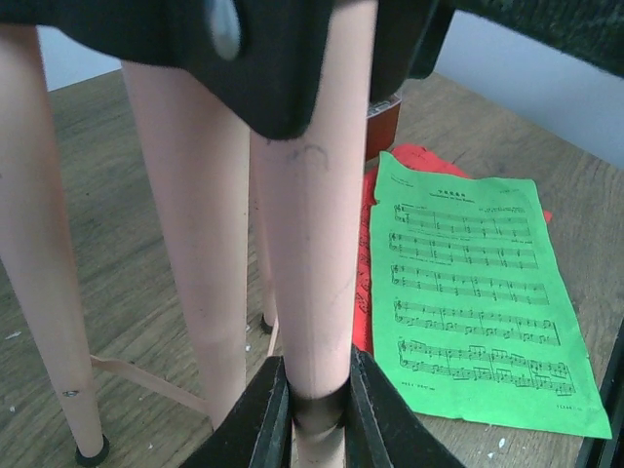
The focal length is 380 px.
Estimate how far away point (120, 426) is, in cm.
27.3
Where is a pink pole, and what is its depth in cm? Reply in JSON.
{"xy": [308, 175], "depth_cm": 4.8}
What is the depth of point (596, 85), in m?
0.582
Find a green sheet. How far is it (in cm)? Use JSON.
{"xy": [478, 340], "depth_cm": 35.3}
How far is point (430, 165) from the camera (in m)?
0.507
